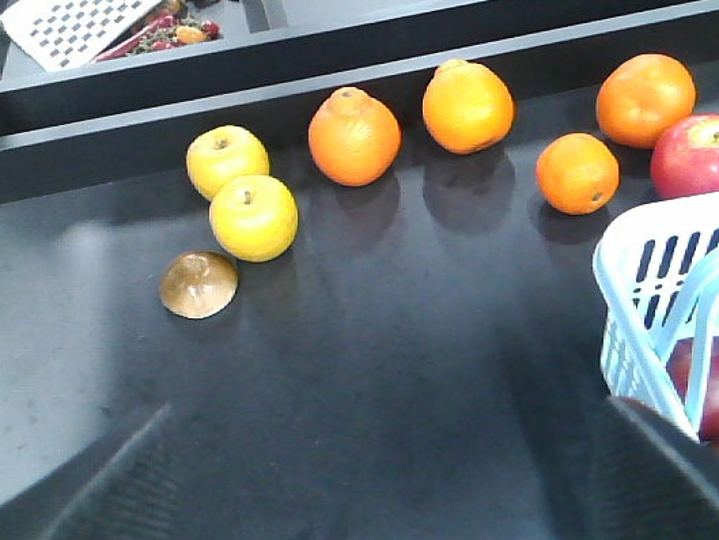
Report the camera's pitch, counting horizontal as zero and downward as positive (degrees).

50

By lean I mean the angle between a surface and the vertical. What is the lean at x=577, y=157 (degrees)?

70

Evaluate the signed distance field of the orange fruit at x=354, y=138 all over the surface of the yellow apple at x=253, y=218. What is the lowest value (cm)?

5.7

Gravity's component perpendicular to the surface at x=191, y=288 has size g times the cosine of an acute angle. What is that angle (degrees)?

27

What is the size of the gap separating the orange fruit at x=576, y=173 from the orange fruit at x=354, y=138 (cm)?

14.0

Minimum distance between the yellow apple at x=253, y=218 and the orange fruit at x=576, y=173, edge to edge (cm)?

23.1

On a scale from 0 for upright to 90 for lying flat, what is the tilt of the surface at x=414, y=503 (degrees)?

90

